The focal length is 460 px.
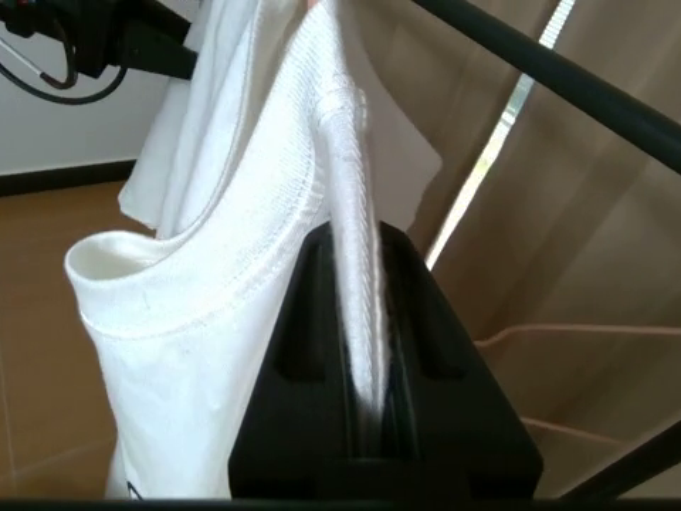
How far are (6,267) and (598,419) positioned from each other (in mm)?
1602

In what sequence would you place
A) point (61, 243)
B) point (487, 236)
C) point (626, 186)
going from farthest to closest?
point (61, 243) → point (487, 236) → point (626, 186)

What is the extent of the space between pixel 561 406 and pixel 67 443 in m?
1.107

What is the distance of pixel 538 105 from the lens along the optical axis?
582 millimetres

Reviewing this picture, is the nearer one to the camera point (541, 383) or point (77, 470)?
point (541, 383)

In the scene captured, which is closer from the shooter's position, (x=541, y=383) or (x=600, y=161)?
(x=600, y=161)

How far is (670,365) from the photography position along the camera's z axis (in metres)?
0.558

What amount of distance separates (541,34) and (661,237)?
0.272 m

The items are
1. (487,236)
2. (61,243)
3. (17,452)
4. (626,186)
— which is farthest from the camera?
(61,243)

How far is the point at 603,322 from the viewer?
24.05 inches

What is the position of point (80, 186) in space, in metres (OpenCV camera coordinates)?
(-1.012, -0.268, 1.730)

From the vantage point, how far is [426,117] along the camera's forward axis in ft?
2.395

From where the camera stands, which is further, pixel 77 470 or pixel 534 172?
pixel 77 470

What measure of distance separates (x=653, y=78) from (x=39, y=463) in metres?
1.362

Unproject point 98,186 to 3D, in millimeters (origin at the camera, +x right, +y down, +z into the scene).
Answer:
(-954, -272, 1759)

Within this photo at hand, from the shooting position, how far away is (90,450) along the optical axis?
1098 millimetres

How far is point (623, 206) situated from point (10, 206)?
71.56 inches

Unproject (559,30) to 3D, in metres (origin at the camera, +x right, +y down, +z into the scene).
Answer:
(0.250, -0.257, 0.530)

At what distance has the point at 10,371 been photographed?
117.5 cm

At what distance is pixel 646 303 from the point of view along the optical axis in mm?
557

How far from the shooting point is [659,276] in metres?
0.535

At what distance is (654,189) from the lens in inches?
20.03

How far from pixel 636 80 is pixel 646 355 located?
327 mm
